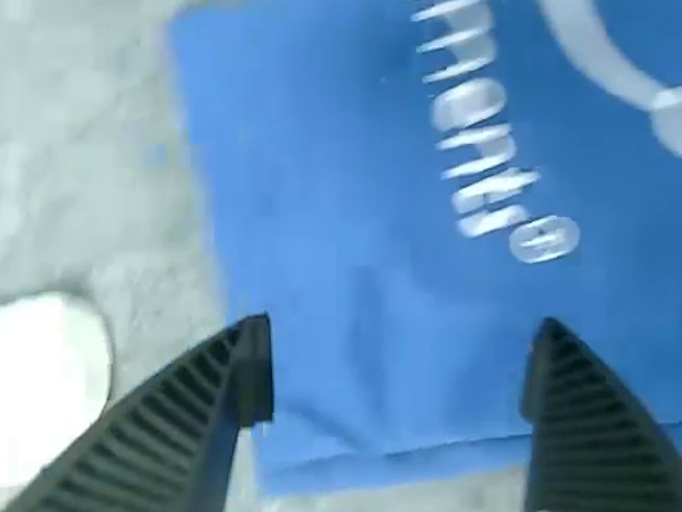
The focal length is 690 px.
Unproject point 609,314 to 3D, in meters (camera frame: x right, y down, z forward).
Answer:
(0.079, 0.017, 0.210)

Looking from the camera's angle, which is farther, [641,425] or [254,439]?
[254,439]

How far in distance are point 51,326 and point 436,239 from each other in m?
0.13

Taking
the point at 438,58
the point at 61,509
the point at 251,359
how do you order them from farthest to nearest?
the point at 438,58, the point at 251,359, the point at 61,509

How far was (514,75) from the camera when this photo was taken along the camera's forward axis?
20.2cm

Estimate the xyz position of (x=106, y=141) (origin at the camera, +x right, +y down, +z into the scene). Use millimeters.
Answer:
(-74, -36, 213)

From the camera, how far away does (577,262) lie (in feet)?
0.68

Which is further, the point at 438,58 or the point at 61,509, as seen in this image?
the point at 438,58

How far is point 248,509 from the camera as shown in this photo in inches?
9.00

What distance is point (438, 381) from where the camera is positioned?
0.715 feet

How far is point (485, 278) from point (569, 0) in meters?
0.08

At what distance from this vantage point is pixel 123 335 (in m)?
0.22

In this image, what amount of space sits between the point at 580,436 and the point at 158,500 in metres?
0.06

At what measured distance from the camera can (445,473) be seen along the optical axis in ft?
0.73

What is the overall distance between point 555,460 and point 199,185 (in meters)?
0.15

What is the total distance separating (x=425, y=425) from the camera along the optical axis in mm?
221

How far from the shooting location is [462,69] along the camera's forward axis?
20.3cm

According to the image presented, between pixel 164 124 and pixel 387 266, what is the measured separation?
0.270ft

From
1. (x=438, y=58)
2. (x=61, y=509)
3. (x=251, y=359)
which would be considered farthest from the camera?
(x=438, y=58)

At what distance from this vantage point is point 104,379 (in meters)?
0.23

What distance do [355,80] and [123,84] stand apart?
2.84 inches

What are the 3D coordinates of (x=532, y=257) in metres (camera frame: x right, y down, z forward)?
(0.057, 0.000, 0.210)

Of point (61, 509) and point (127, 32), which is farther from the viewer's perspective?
point (127, 32)
